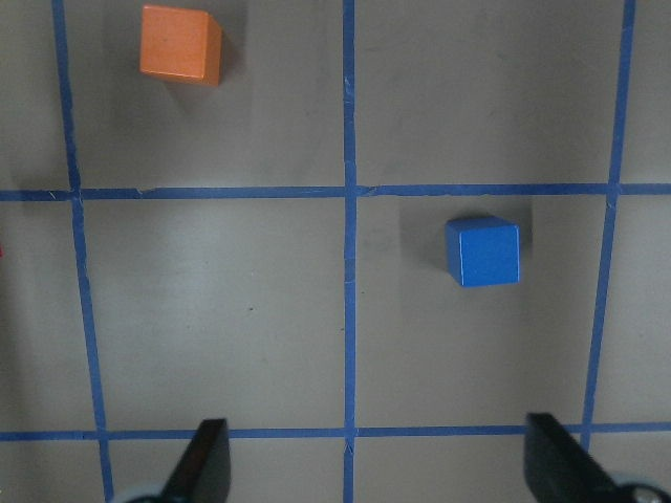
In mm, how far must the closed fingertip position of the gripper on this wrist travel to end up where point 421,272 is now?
302

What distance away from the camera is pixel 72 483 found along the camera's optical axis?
0.493 meters

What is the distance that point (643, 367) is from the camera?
47.4 cm

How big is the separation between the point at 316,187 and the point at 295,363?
17.0cm

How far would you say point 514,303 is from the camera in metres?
0.459

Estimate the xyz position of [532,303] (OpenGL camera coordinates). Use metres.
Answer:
(0.183, -0.049, -0.459)

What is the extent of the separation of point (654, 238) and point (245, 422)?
1.394ft

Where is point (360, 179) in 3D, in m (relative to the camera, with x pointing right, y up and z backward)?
(0.020, 0.064, -0.435)

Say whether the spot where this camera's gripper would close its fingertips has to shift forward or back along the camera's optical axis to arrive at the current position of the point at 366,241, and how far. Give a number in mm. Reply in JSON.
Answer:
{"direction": "forward", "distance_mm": 286}

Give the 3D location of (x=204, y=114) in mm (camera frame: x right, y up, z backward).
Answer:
(-115, 119, -422)

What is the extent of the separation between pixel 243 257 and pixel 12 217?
0.211 metres

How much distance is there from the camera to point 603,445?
491 mm

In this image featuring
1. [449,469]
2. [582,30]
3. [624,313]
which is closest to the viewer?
[582,30]

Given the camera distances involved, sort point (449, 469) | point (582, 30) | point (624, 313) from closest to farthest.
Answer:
point (582, 30), point (624, 313), point (449, 469)

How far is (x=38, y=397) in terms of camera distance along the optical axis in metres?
0.474

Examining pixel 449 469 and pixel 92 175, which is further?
pixel 449 469

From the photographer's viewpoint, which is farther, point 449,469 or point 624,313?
point 449,469

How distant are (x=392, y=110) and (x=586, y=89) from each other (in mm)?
169

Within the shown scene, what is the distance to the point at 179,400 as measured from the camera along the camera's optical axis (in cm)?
47.6

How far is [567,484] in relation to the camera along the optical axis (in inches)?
4.64

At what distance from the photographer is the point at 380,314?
18.12 inches

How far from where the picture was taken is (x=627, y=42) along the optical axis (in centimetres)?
41.3

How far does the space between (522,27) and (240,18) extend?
23.7cm

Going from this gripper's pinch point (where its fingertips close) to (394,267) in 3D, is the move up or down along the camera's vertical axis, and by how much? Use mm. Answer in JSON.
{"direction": "up", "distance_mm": 43}

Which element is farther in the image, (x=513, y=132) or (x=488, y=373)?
(x=488, y=373)

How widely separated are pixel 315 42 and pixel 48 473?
19.36 inches

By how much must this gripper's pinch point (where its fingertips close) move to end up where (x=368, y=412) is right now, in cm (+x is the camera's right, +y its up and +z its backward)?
(1.9, -10.1, -32.0)
